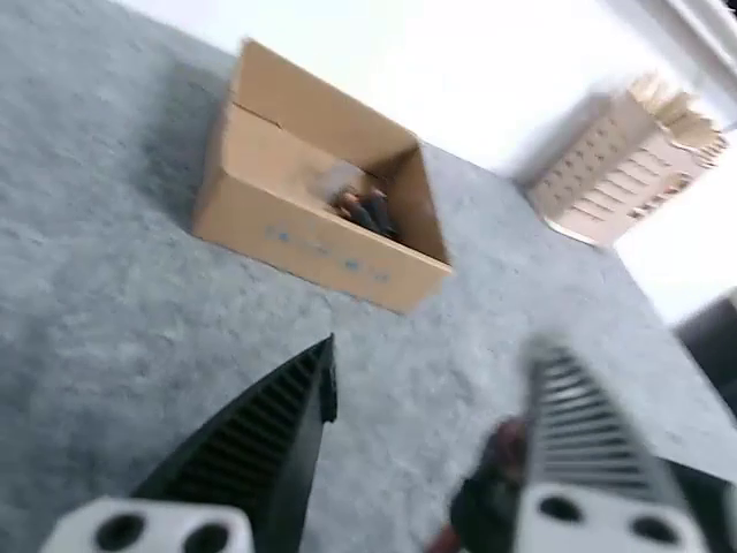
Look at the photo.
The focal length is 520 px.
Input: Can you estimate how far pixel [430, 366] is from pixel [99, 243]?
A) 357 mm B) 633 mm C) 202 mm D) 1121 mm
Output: C)
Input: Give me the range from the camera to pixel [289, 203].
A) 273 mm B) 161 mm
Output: A)
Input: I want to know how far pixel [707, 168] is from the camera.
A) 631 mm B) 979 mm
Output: A)
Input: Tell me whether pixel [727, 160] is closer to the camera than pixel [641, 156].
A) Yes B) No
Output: B)
